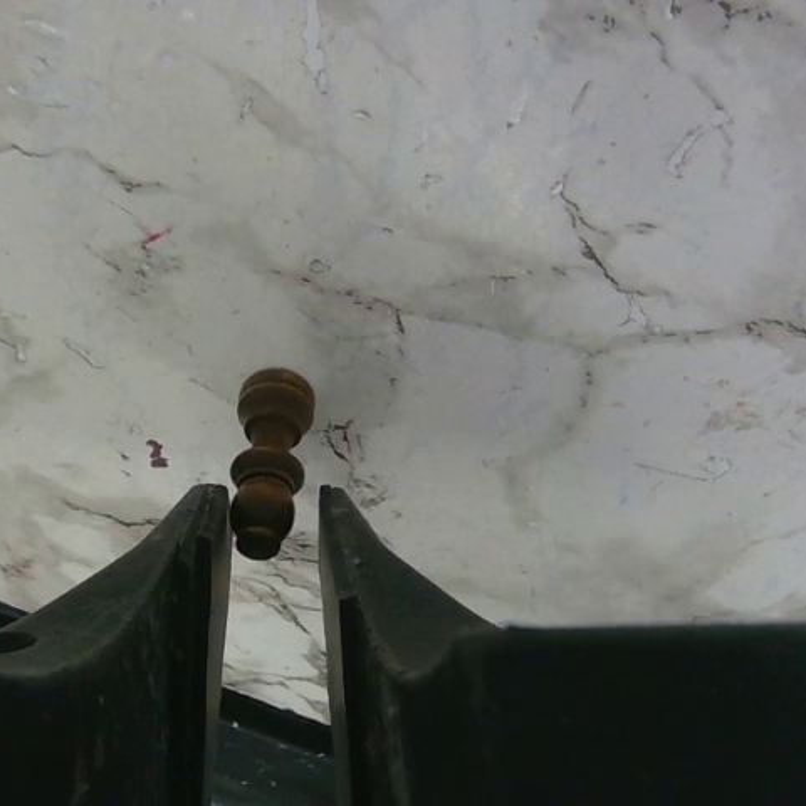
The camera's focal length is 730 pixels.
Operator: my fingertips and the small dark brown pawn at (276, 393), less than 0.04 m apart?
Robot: Yes.
